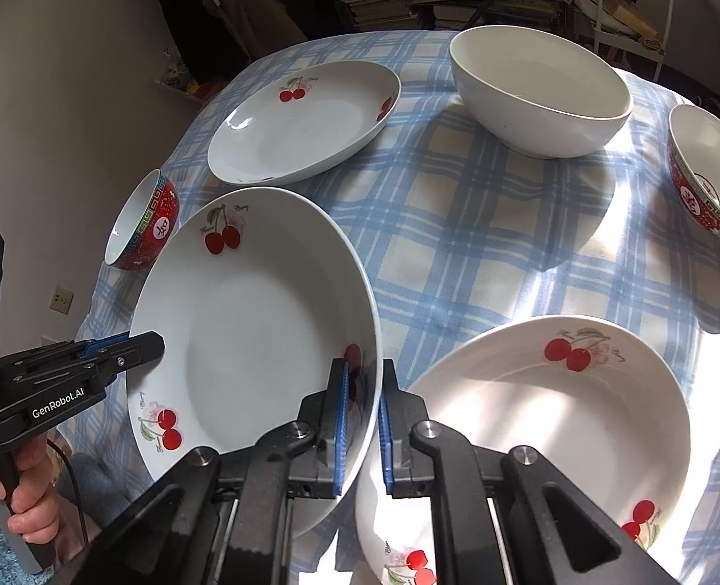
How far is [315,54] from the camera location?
33.2 centimetres

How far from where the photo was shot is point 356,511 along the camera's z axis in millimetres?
131

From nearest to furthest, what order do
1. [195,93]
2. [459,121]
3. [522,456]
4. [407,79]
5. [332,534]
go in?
[522,456], [332,534], [459,121], [407,79], [195,93]

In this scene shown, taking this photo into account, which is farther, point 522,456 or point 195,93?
point 195,93

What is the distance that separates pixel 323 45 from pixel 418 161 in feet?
1.031

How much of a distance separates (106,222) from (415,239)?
1.188 metres

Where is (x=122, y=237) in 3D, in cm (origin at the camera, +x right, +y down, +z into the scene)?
(-27.3, -6.2, 28.1)

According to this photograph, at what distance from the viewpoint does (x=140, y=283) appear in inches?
11.39

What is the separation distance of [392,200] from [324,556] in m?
0.245

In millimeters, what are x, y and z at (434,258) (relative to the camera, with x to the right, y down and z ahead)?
(45, -20, 185)

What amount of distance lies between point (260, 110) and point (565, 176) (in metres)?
0.302

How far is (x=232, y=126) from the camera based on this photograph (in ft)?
0.907

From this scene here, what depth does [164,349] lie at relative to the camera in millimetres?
181

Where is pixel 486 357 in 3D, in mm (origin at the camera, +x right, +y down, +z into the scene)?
(60, 31, 141)

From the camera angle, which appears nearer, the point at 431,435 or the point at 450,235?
the point at 431,435

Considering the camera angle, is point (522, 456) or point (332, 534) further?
point (332, 534)

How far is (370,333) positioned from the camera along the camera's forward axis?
0.108 m

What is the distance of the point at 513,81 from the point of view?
19.2 centimetres

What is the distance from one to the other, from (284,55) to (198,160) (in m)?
0.233

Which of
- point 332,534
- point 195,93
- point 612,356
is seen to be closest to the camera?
point 612,356

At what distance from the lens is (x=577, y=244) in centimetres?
15.7

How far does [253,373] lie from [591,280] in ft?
0.653

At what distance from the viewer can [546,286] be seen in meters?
0.160
